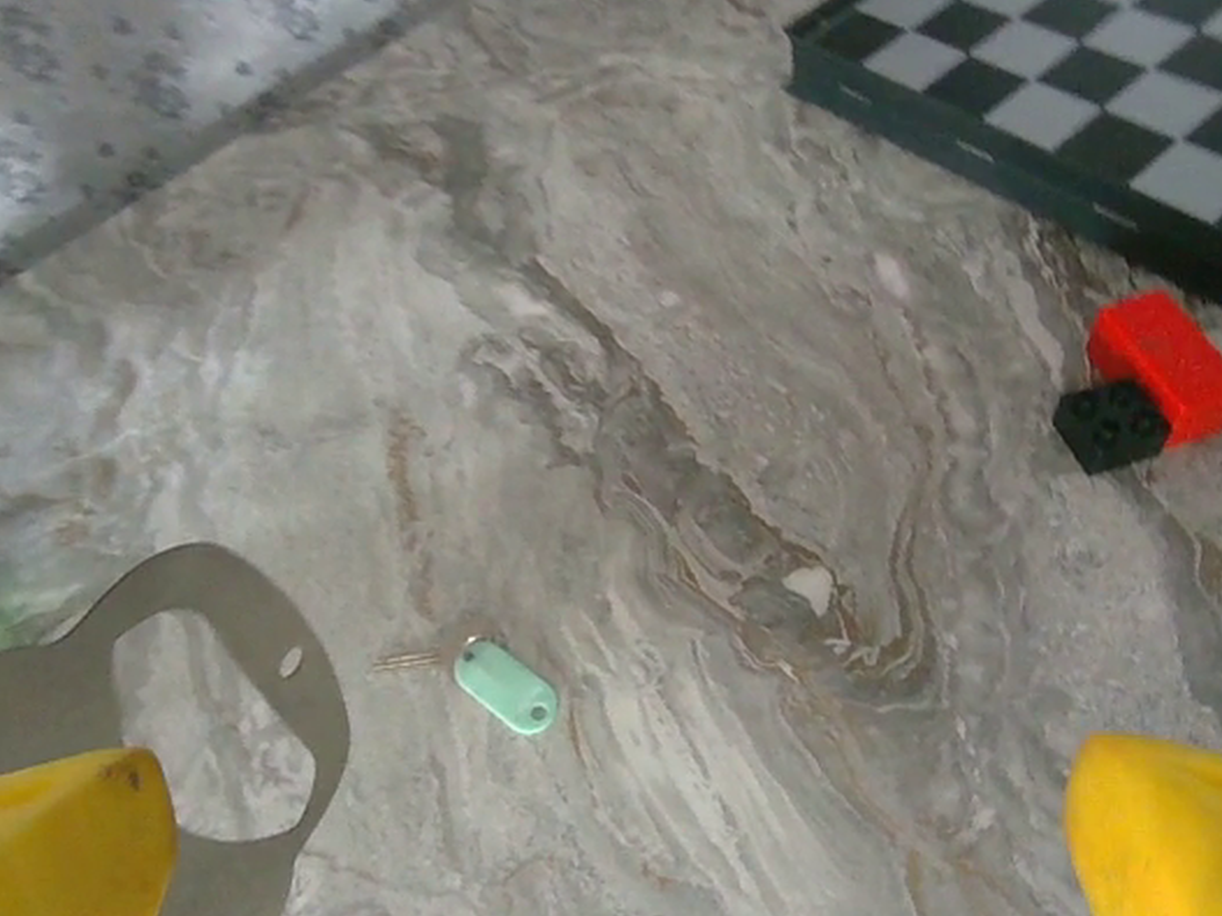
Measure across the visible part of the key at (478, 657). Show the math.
Actual size ≈ 2.3 cm
Edge pixels: (464, 691), (487, 638)
Size in the image = √((487 − 464)² + (691 − 638)²) = 58 px
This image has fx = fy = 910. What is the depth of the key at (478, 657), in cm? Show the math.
Depth = focal length × actual size / size in the image = 910 × 2.3 / 58 = 36.1 cm
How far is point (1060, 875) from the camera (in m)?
0.298
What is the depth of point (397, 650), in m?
0.391
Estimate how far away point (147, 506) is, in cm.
46.3
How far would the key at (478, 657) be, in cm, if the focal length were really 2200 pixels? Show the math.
Depth = focal length × actual size / size in the image = 2200 × 2.3 / 58 = 87.2 cm
